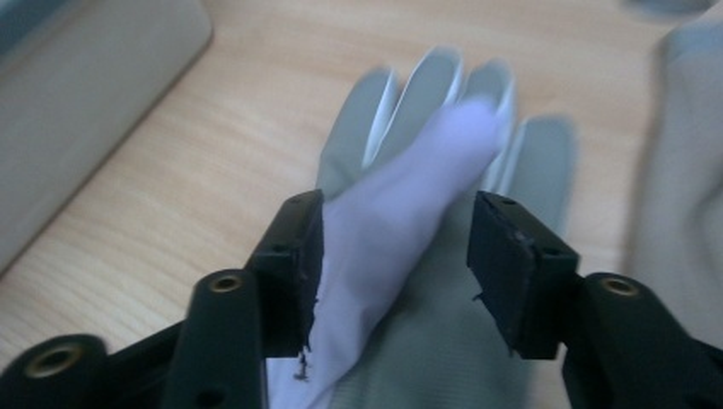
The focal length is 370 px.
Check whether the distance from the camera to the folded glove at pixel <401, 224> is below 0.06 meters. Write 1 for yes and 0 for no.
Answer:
0
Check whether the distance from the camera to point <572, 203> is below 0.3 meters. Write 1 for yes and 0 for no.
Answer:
1
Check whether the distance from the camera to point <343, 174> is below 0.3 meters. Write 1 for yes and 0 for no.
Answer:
1
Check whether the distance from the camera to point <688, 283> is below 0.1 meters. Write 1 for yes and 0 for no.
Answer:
0
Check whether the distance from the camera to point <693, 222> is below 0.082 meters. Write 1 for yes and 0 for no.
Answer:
0
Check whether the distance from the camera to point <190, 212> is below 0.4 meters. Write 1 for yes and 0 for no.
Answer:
1
